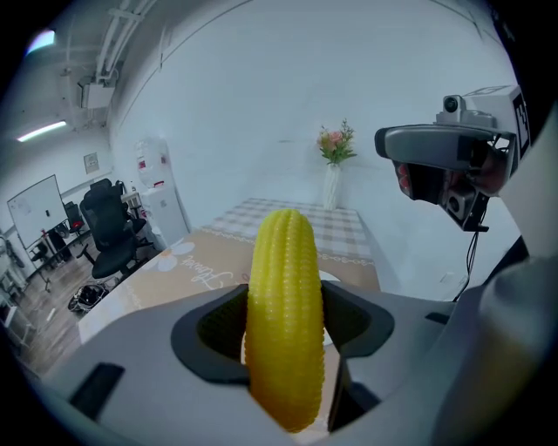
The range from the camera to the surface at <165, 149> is 944 mm.
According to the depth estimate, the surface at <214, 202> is 982 mm from the camera.
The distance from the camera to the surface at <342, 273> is 286 mm.
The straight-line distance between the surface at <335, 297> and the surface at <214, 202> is 1086 mm.
